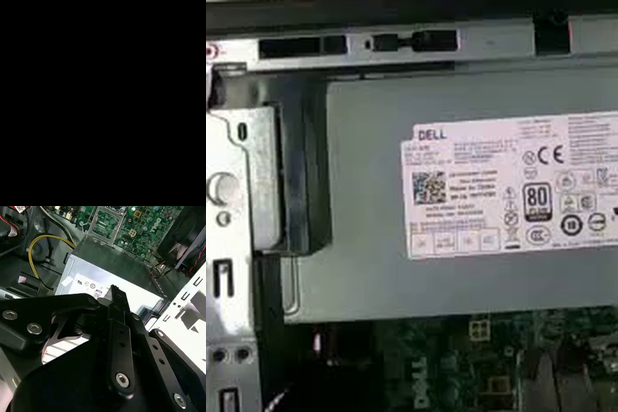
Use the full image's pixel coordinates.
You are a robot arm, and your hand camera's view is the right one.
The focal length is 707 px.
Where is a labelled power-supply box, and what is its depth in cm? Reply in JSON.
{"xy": [492, 192], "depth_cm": 22.3}
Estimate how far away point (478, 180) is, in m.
0.22
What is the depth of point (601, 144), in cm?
22.4
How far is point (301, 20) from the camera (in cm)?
21.2
